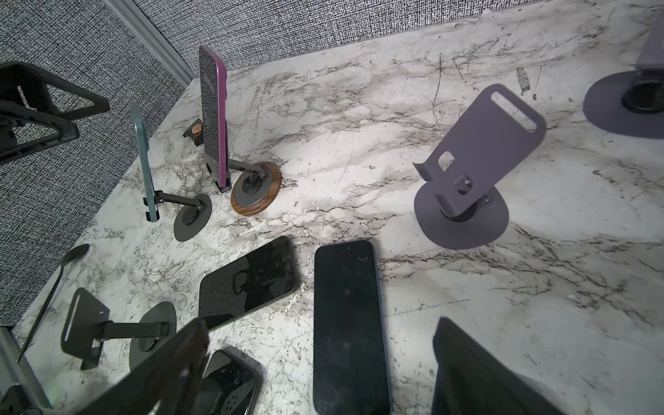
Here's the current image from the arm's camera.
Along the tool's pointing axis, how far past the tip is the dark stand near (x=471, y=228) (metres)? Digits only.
0.14
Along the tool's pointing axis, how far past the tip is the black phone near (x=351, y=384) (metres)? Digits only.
0.06
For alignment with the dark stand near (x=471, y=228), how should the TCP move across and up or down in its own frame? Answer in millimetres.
right 148; down 40
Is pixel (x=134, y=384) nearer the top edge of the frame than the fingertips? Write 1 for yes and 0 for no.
0
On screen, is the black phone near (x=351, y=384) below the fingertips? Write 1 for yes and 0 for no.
1
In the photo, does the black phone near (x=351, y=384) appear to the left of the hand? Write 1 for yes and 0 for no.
0
